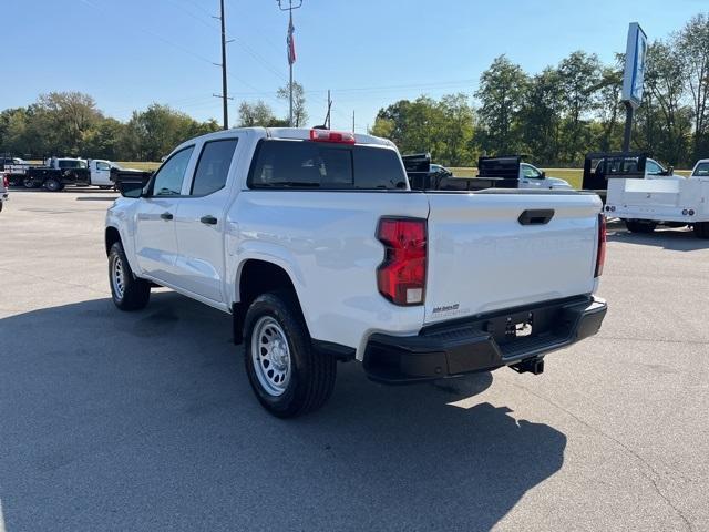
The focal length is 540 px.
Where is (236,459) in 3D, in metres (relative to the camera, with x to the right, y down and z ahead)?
(-0.71, 1.16, 3.25)

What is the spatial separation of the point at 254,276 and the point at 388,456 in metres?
1.68

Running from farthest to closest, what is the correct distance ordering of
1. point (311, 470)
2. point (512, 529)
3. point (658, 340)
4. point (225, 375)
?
point (658, 340), point (225, 375), point (311, 470), point (512, 529)

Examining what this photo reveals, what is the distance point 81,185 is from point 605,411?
38330 mm

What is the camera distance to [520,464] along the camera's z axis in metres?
3.22

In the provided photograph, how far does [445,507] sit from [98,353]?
12.3ft

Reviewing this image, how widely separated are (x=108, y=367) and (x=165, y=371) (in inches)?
21.4

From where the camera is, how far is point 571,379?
4578 millimetres

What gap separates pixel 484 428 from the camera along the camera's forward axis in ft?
12.1

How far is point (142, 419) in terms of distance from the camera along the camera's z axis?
3.76m

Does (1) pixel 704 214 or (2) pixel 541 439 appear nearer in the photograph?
(2) pixel 541 439

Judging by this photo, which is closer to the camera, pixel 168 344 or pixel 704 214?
pixel 168 344

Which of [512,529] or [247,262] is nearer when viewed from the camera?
[512,529]

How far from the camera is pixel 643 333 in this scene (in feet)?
19.6

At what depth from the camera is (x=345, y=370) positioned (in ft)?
15.8

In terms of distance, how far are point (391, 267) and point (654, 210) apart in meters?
13.9

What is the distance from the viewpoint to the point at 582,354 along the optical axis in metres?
5.25

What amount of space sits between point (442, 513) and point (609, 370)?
2758 mm

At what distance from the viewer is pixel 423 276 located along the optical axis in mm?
2844

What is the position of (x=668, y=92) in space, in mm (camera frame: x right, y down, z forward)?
(40328, -22262, 69625)

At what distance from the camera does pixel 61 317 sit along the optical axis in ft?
20.7

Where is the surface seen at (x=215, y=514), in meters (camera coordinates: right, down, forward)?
(-0.70, 1.25, 2.72)

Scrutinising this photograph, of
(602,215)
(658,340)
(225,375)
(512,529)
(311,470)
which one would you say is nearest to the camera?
(512,529)
